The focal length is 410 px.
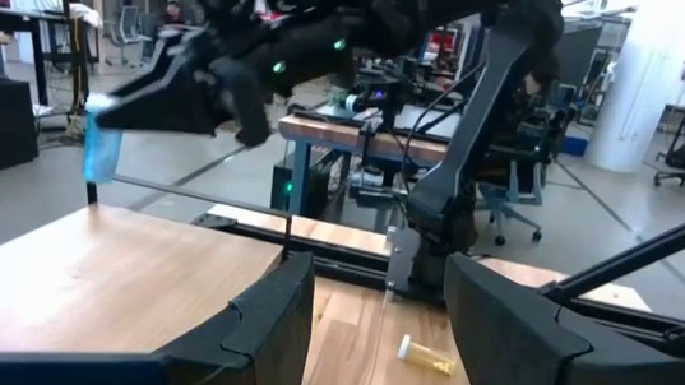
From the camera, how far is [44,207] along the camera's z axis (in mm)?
2296

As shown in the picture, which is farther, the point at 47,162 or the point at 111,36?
the point at 111,36

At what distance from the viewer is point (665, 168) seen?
4.33 meters

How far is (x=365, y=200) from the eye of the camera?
2513mm

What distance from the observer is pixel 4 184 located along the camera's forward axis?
2489 millimetres

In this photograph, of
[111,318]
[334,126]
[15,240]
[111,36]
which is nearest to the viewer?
[111,318]

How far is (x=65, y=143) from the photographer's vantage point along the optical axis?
3.29 m

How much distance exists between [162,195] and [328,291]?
2392 millimetres

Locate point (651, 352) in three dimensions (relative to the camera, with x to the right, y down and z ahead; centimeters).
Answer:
(4.7, 2.4, 6.1)

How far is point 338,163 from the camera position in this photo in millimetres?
2670

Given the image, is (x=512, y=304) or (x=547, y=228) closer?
(x=512, y=304)

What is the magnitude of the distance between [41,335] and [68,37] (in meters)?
4.50

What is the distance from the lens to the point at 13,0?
335.3cm

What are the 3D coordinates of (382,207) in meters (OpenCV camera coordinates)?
(0.240, 0.090, 2.498)

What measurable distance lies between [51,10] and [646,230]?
5183 millimetres

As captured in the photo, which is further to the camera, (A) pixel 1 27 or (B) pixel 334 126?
(A) pixel 1 27

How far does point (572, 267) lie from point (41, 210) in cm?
299.8

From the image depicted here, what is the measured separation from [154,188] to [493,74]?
8.441 feet

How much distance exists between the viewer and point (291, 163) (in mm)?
2030

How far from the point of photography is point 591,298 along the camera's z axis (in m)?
0.61

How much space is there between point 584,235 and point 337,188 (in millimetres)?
1775

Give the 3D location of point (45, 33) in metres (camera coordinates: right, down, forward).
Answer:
(-2.621, -1.400, 3.685)

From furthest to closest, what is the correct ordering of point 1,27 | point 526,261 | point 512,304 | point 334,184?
point 1,27 → point 334,184 → point 526,261 → point 512,304
